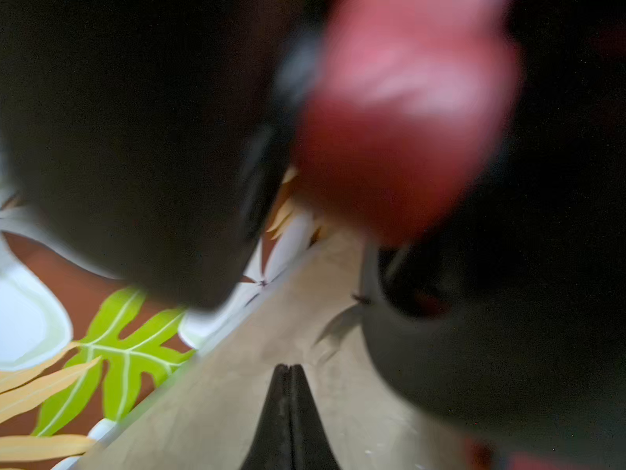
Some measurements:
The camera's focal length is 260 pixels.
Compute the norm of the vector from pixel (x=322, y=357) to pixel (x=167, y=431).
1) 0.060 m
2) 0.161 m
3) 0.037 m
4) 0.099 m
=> 2) 0.161 m
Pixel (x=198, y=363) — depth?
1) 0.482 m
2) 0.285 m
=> 2) 0.285 m
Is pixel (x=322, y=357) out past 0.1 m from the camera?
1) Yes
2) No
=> 1) Yes
